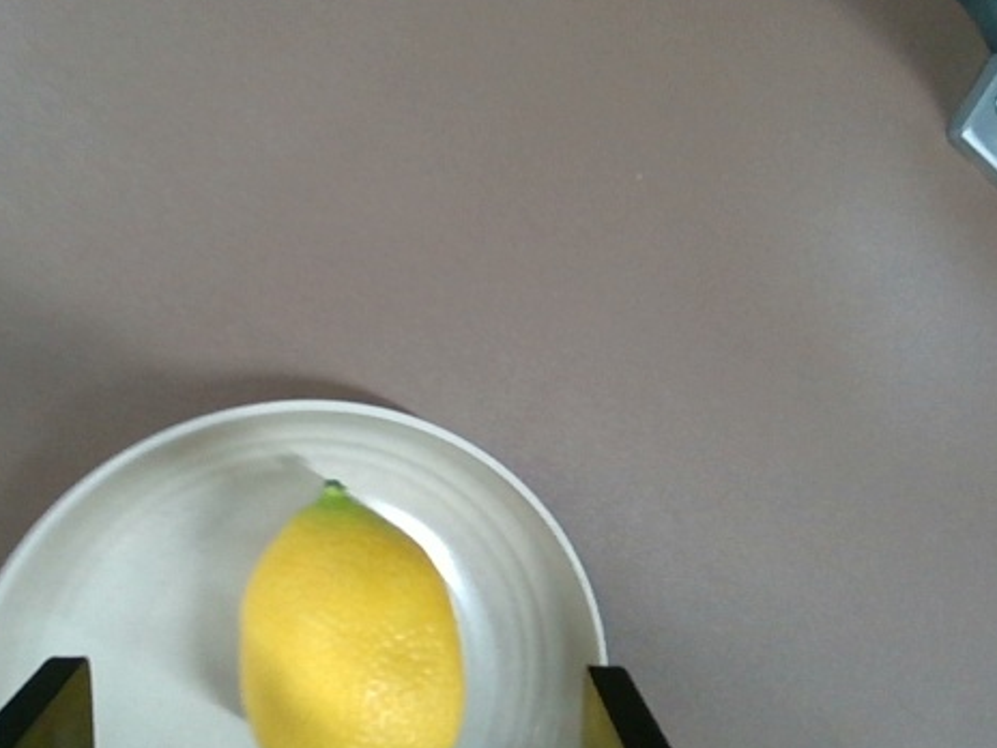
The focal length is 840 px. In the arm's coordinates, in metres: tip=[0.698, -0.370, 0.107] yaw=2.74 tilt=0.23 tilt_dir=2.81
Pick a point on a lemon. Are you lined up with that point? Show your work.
Lemon: pixel (353, 656)
Going straight down, the gripper lands at: (306, 617)
Offset right in the picture ≈ 0.012 m
Offset up in the picture ≈ -0.009 m
Picture right, in the arm's axes = (cos(yaw), sin(yaw)) = (cos(2.74), sin(2.74)) = (-0.920, 0.391)
Picture up, in the arm's axes = (-sin(yaw), cos(yaw)) = (-0.391, -0.920)
Move = offset right * picture right + offset up * picture up = 0.012 * (-0.920, 0.391) + (-0.009) * (-0.391, -0.920) = (-0.008, 0.013) m
New position = tip + move = (0.698, -0.370) + (-0.008, 0.013) = (0.690, -0.357) m
Length of the move = sqrt((-0.008)^2 + 0.013^2) = 0.015 m
Lined up (within 0.02 m)? 0.015 < 0.02, so yes
